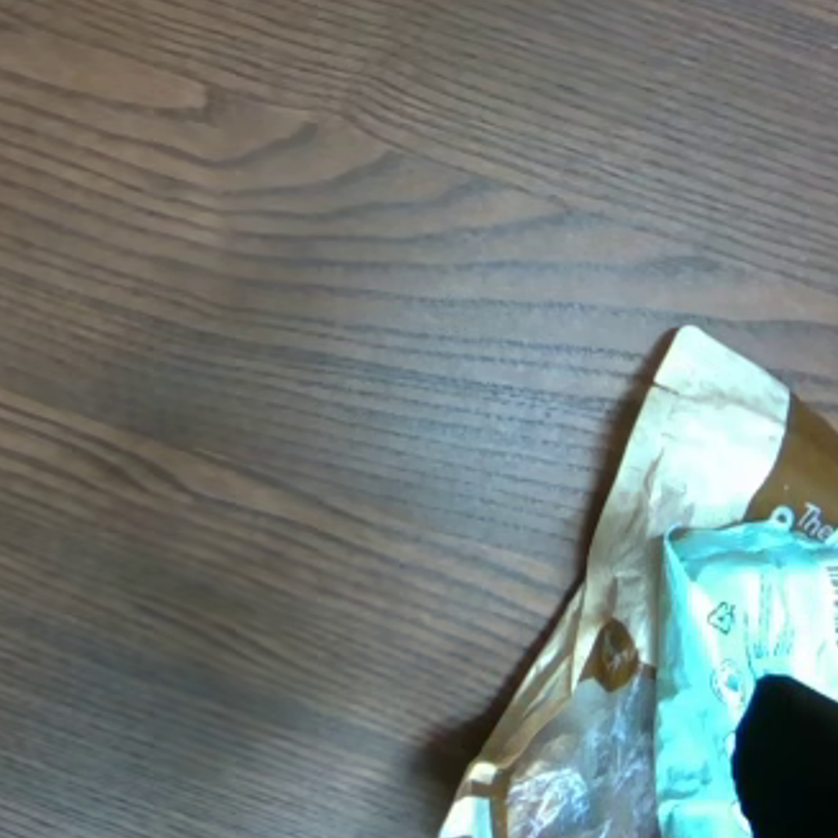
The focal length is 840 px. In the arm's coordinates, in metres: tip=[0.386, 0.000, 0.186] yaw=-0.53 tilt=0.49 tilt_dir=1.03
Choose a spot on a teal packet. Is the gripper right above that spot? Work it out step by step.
Teal packet: at (775, 598)
Where the gripper would land: (316, 537)
Gap right in the picture ≈ 0.132 m
Gap up in the picture ≈ -0.012 m
Picture right, in the arm's axes = (cos(yaw), sin(yaw)) = (cos(-0.53), sin(-0.53)) = (0.863, -0.506)
Picture up, in the arm's axes = (-sin(yaw), cos(yaw)) = (0.506, 0.863)
Move = gap right × picture right + gap up × picture up = 0.132 × (0.863, -0.506) + (-0.012) × (0.506, 0.863) = (0.108, -0.077) m
Goal = tip + move = (0.386, 0.000) + (0.108, -0.077) = (0.494, -0.077) m
Length of the move = √(0.108² + (-0.077)²) = 0.133 m
Lined up (within 0.02 m)? 0.133 ≥ 0.02, so no
